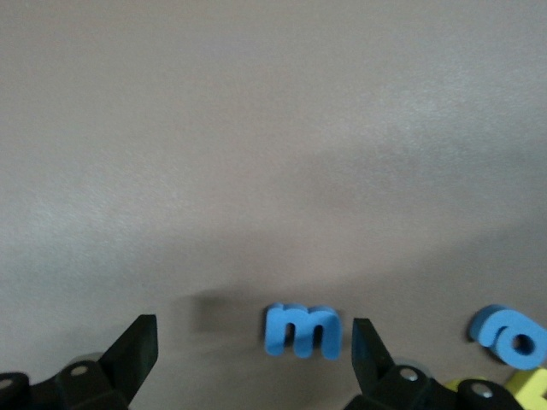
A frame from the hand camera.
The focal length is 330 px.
**In a mirror-image copy of the picture, is the round blue letter @ 513,337 farther left than the small blue m-shaped lowercase letter @ 302,330?**
yes

**If a divider were set up midway between the round blue letter @ 513,337 and the small blue m-shaped lowercase letter @ 302,330, which compartment would the round blue letter @ 513,337 end up in, from the camera's view: right or left?**
right

